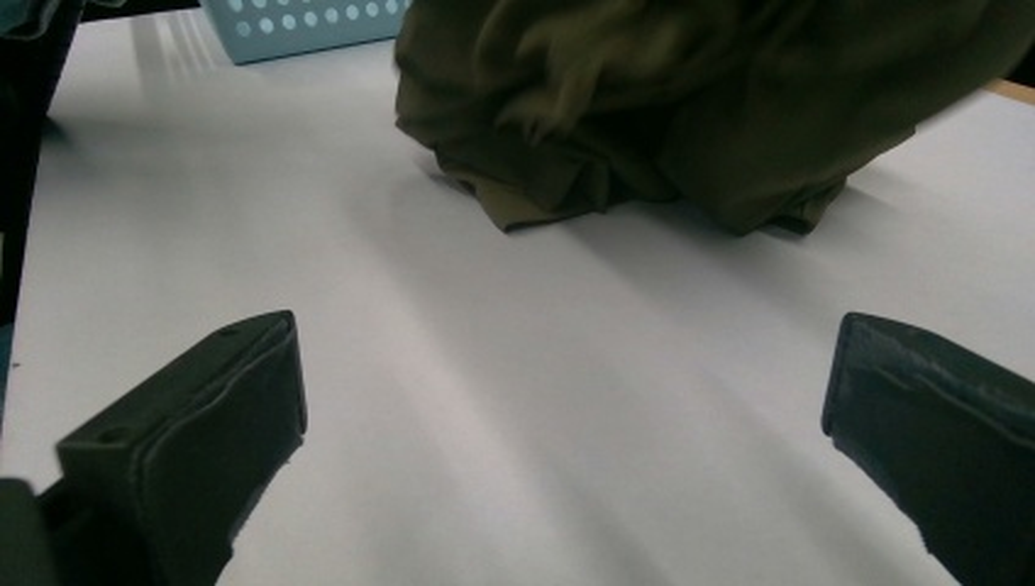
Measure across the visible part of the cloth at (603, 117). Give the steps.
True size ≈ 19.3 cm
Edge pixels: (396, 117), (928, 117)
Size in pixels = 928 - 396 = 532 px
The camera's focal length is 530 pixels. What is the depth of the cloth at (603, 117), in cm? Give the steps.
Depth = focal length * true size / size in pixels = 530 * 19.3 / 532 = 19.2 cm
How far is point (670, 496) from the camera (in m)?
0.14
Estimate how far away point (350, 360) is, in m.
0.18
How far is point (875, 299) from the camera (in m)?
0.19
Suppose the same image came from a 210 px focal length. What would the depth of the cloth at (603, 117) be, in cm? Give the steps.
Depth = focal length * true size / size in pixels = 210 * 19.3 / 532 = 7.6 cm
